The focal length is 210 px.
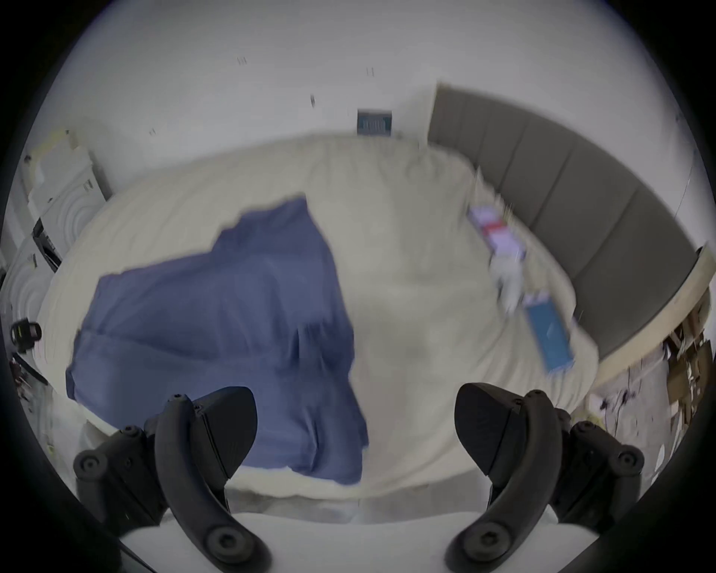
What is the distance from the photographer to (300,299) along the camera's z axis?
0.977 feet

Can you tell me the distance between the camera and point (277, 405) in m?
0.215

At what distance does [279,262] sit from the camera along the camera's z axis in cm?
32.6

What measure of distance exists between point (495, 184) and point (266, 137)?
1057 millimetres

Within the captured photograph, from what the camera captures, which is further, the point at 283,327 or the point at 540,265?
the point at 540,265

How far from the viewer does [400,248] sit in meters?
0.381

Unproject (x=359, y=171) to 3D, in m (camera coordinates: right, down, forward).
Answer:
(0.004, -0.341, 0.568)

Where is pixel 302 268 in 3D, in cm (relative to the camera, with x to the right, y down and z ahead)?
(-8.7, -2.9, 32.6)

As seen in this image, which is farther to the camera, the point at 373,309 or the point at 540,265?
the point at 540,265

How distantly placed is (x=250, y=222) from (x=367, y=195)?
10.87 inches

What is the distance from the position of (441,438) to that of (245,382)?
0.832ft

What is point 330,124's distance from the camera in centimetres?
85.9

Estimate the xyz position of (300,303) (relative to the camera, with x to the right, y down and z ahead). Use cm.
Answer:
(-8.3, 2.4, 29.5)

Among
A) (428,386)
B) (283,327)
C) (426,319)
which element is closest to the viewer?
(428,386)

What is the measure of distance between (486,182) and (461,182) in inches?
3.10

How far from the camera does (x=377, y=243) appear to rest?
386 mm

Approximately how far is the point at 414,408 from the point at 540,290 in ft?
1.117

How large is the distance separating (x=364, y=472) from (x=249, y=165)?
2.812 ft

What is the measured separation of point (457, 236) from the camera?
16.20 inches

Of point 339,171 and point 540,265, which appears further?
point 339,171

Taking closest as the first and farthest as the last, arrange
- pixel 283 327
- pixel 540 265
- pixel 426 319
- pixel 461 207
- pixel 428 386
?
1. pixel 428 386
2. pixel 283 327
3. pixel 426 319
4. pixel 540 265
5. pixel 461 207

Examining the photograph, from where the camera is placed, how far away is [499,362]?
0.849 feet

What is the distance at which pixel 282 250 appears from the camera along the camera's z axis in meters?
0.346
